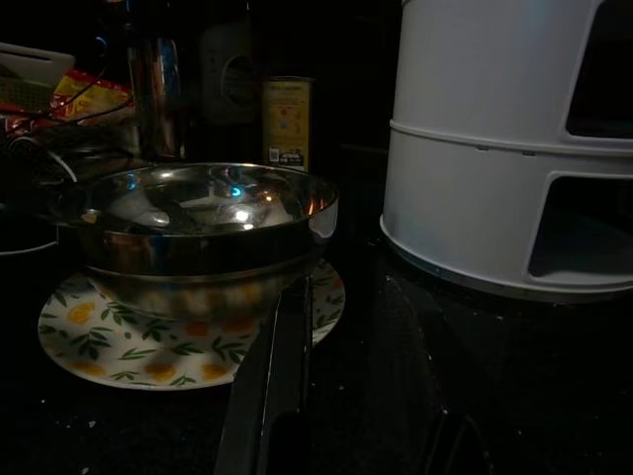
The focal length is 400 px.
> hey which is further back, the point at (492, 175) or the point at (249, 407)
The point at (492, 175)
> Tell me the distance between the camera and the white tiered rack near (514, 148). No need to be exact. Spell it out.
Two hundred sixty-seven millimetres
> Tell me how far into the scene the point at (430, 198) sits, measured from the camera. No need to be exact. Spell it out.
Three hundred nineteen millimetres
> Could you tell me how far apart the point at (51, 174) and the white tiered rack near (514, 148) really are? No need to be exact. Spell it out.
Four hundred eighty-seven millimetres
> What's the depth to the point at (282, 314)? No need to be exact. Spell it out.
Eighty-seven millimetres
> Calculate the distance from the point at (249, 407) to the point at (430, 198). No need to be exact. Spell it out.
Two hundred seventy-eight millimetres
